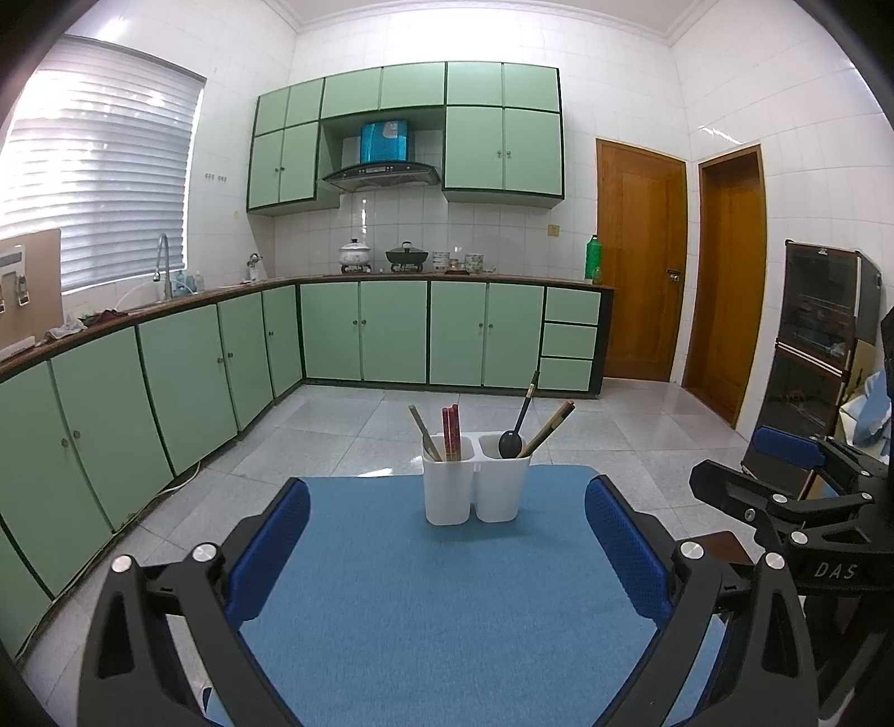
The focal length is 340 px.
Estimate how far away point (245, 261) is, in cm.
216.6
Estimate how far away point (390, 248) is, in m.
2.475
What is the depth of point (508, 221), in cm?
232.2
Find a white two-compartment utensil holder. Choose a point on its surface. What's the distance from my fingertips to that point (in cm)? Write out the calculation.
Where the fingertips would meet: at (445, 469), depth ≈ 13.1 cm
White two-compartment utensil holder: at (489, 480), depth ≈ 44.6 cm
Ahead = object depth − fingertip depth = 44.6 − 13.1 = 31.5 cm
Right of the fingertips ≈ 5.8 cm
Down from the fingertips ≈ 10.0 cm
Distance = √(ahead² + right² + down²) = √(31.5² + 5.8² + 10.0²) = 33.6 cm
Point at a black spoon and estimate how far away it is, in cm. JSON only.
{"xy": [510, 443], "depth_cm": 48.6}
